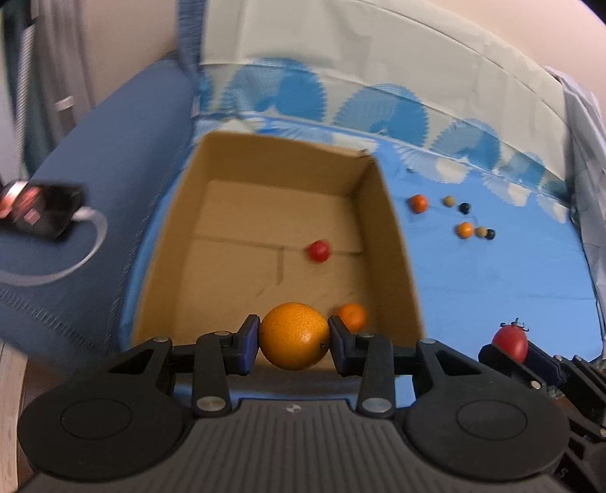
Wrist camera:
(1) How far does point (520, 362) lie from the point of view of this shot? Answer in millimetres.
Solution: 134 millimetres
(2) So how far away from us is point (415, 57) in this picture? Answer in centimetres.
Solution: 53.8 centimetres
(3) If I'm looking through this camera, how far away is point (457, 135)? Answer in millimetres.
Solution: 679 millimetres
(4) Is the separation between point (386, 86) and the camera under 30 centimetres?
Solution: nope
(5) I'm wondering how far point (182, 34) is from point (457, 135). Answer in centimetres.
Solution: 79.2 centimetres
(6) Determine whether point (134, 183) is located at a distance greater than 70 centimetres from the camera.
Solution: nope
